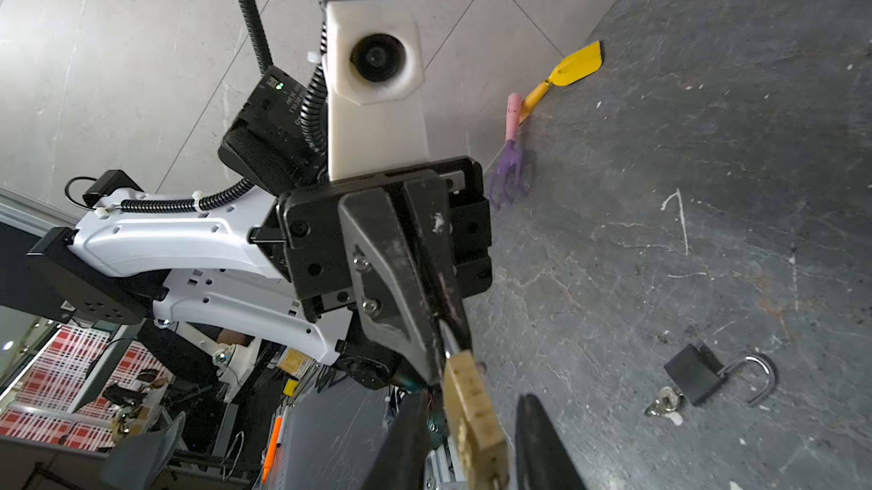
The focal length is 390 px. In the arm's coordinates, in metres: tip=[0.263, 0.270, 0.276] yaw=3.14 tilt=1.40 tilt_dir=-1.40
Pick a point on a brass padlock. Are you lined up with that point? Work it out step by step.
Brass padlock: at (476, 418)
Going straight down, the gripper lands at: (469, 411)
Gap right in the picture ≈ 0.002 m
Gap up in the picture ≈ -0.002 m
Picture right, in the arm's axes = (cos(yaw), sin(yaw)) = (cos(3.14), sin(3.14)) = (-1.000, 0.002)
Picture up, in the arm's axes = (-sin(yaw), cos(yaw)) = (-0.002, -1.000)
Move = gap right · picture right + gap up · picture up = 0.002 · (-1.000, 0.002) + (-0.002) · (-0.002, -1.000) = (-0.002, 0.002) m
Target = tip + move = (0.263, 0.270) + (-0.002, 0.002) = (0.261, 0.272) m
Length of the move = √((-0.002)² + 0.002²) = 0.003 m
Lined up (within 0.02 m)? 0.003 < 0.02, so yes
